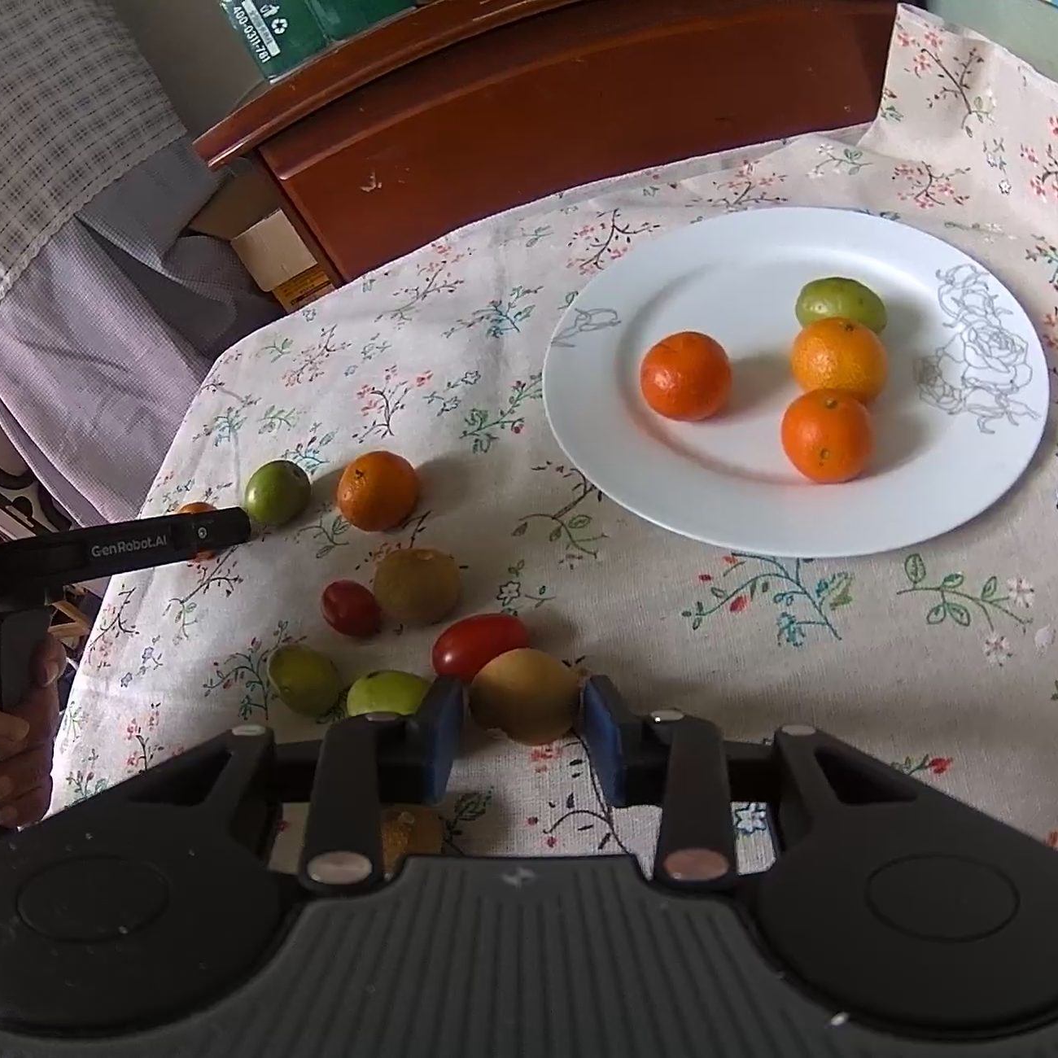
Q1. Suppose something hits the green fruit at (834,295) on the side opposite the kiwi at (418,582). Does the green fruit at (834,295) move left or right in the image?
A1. left

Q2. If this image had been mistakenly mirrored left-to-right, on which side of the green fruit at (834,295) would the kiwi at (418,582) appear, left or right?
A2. right

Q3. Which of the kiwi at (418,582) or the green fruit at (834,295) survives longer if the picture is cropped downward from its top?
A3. the kiwi

